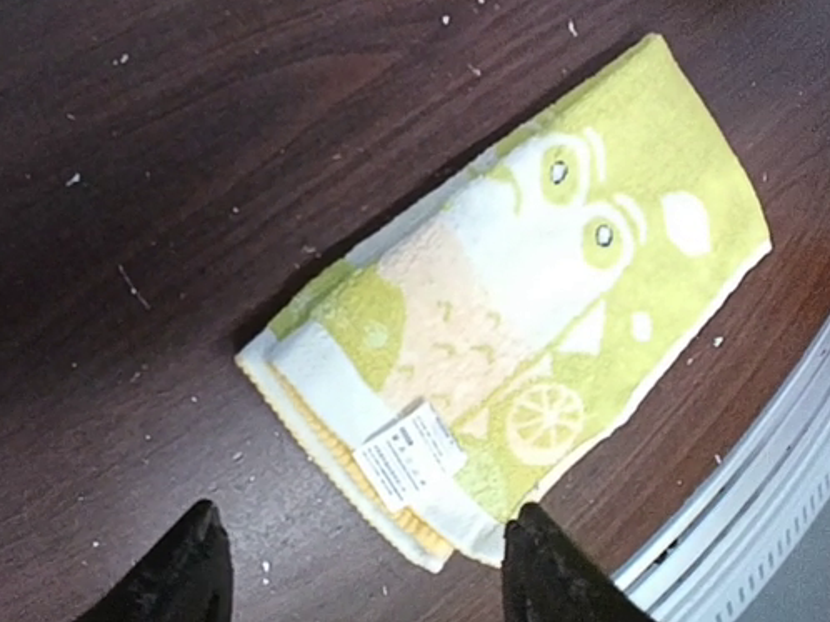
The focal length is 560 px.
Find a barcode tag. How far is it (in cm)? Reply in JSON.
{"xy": [415, 454], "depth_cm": 19.0}
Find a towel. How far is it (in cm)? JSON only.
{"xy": [449, 367], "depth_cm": 20.0}
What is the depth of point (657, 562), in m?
0.24
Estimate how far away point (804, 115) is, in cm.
29.4
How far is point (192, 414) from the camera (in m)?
0.19
